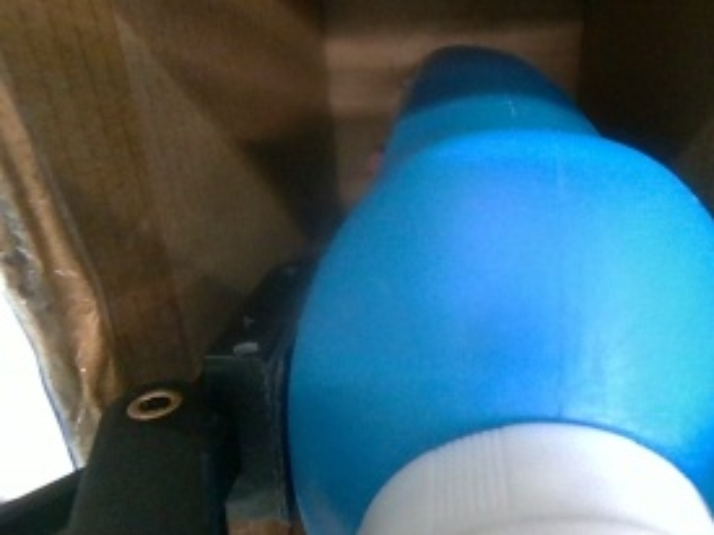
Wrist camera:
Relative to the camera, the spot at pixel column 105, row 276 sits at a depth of 7.2 cm.
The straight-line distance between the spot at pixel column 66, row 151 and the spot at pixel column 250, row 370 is 3.2 cm.
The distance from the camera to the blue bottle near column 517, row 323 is 5.7 cm.
